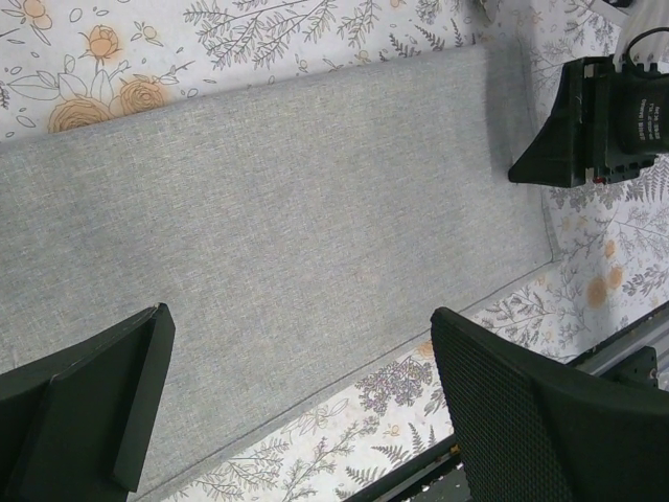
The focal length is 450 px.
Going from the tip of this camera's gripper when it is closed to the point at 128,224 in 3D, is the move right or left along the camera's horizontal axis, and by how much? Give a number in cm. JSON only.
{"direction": "left", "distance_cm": 12.1}

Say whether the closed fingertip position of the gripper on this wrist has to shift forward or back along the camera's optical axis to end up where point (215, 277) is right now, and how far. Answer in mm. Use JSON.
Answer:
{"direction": "forward", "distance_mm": 165}

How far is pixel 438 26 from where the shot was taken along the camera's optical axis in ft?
1.314

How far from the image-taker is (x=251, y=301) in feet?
1.076

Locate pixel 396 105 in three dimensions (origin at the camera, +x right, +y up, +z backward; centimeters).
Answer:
(5.2, 12.2, -38.2)

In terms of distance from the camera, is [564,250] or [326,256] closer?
[326,256]

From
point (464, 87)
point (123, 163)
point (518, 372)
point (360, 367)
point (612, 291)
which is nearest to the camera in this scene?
point (518, 372)

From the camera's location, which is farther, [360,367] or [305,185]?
[360,367]

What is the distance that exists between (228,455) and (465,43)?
405mm

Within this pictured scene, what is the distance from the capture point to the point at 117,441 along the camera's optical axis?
0.338 feet

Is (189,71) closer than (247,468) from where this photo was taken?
Yes

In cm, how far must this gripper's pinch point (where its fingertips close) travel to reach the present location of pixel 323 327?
21.7

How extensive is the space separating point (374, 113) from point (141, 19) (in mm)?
185

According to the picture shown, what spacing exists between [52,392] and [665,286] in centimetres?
74.9

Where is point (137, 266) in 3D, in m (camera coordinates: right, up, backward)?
(-0.129, -0.010, -0.286)

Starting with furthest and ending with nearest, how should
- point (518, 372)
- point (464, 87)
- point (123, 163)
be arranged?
point (464, 87) > point (123, 163) > point (518, 372)

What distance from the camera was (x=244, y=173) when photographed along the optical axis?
31.9cm

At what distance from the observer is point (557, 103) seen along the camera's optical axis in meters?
0.391

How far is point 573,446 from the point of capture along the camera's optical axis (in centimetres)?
7.2

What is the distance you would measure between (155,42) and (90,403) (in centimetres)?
26.2

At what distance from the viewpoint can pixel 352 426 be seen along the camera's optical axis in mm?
384

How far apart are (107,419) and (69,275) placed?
20.4 cm

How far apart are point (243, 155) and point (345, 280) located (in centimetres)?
12.9

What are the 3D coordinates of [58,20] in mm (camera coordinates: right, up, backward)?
(-163, 136, -254)

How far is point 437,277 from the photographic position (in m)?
0.421

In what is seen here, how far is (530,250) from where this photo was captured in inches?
19.09

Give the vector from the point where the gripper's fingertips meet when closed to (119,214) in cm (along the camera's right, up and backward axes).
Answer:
(-12.5, 4.3, -12.9)
